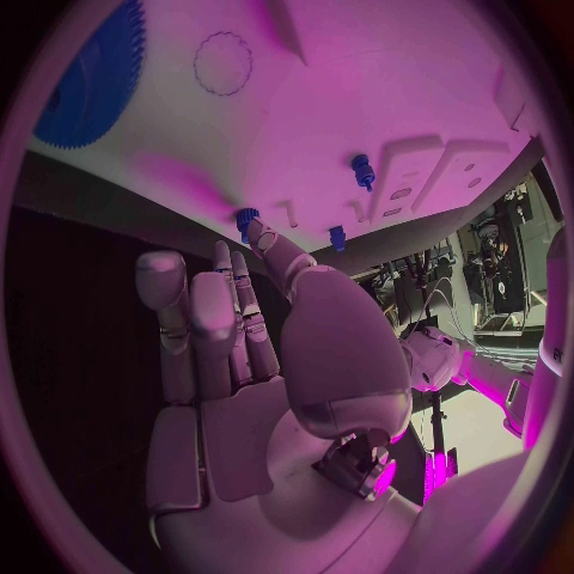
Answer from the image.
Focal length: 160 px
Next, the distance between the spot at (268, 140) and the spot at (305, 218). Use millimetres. Approximately 99 millimetres.
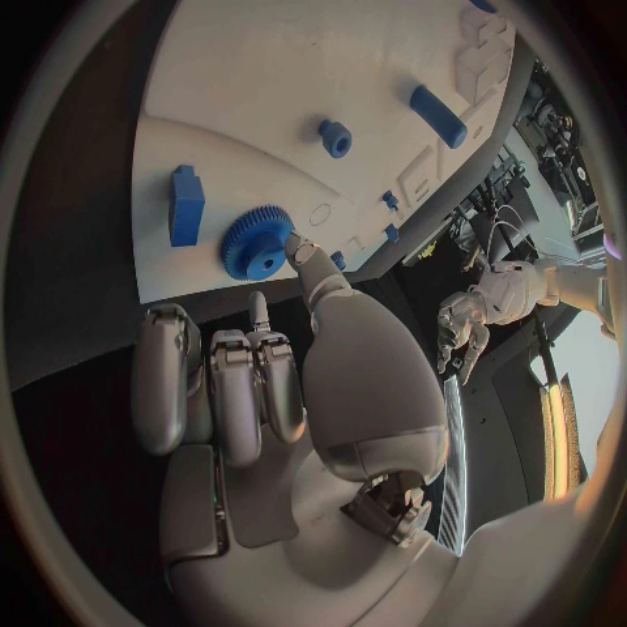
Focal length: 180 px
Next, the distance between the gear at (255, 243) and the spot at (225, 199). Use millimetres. Approximately 32 millimetres.
